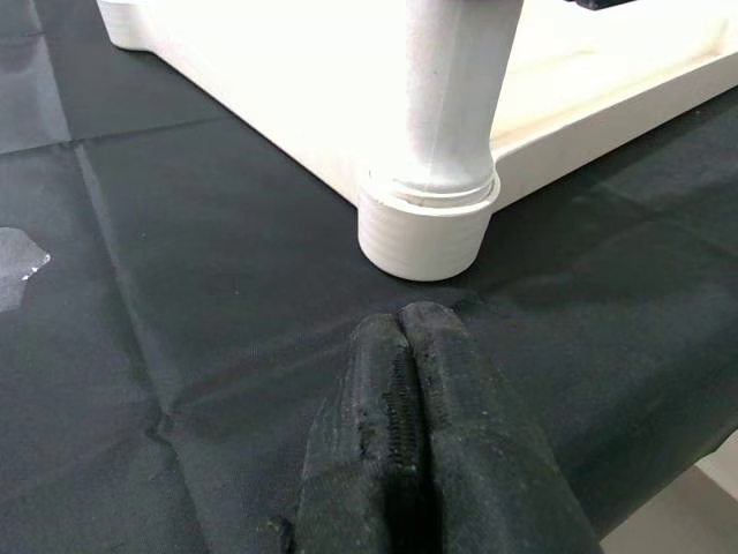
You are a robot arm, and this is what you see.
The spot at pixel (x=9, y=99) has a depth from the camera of 27.2 cm.
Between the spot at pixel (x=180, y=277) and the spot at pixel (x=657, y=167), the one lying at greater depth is the spot at pixel (x=657, y=167).
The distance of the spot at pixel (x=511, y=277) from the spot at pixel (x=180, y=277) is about 12.9 cm.
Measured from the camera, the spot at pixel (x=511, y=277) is 19.2 cm away.
